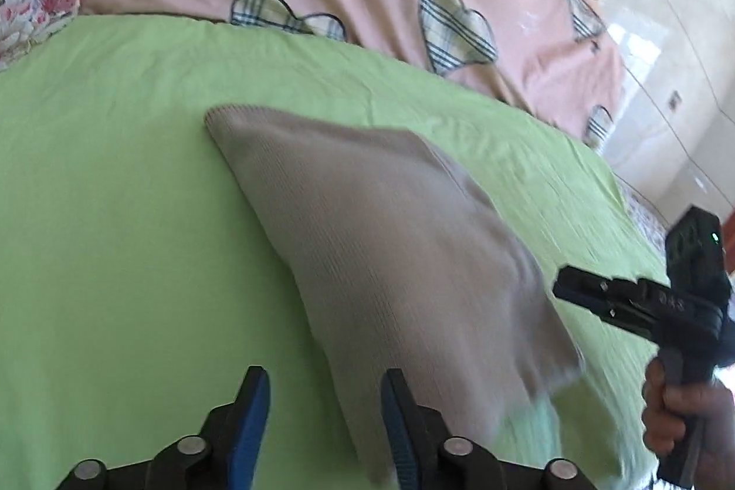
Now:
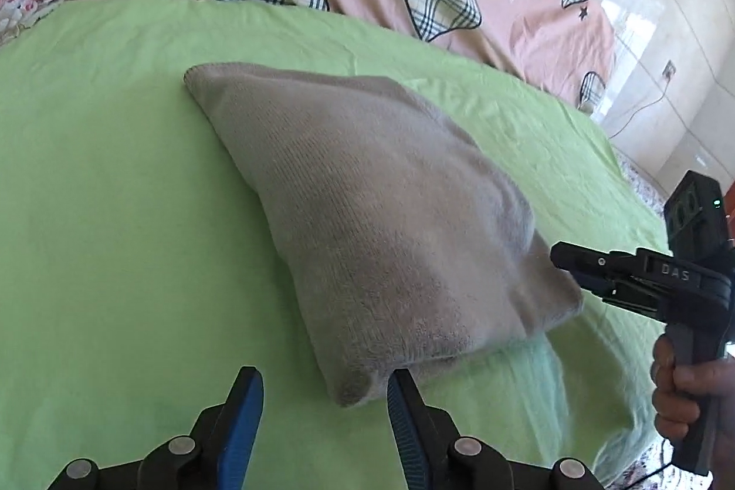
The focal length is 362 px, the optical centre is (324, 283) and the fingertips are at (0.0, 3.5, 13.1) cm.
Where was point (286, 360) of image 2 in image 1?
[317, 433]
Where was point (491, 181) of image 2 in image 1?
[507, 250]
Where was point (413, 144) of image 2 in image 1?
[436, 215]
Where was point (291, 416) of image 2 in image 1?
out of view
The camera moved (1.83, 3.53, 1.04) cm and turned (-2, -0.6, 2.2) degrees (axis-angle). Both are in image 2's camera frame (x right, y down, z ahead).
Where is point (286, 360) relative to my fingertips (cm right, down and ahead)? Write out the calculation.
In image 1: (317, 433)
Lens distortion: too large to triangulate
Estimated depth ≈ 15.8 cm
Right of the camera = (x − centre x) × depth / focal length = (286 − 324) × 15.8 / 362 = -1.7 cm
Down from the camera = (y − centre y) × depth / focal length = (360 − 283) × 15.8 / 362 = 3.4 cm
Offset = (right, down, depth) − fingertips = (-1.7, 3.4, 15.8) − (0.0, 3.5, 13.1) = (-1.7, -0.1, 2.7) cm
Between the fingers? no
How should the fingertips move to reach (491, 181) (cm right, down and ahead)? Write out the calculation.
In image 1: (507, 250)
Lens distortion: too large to triangulate
Estimated depth ≈ 24.2 cm
Right of the camera ≈ 12.4 cm
Down from the camera ≈ -7.6 cm
Offset = (right, down, depth) − fingertips = (12.4, -7.6, 24.2) − (0.0, 3.5, 13.1) = (12.4, -11.1, 11.1) cm
Between the fingers? no
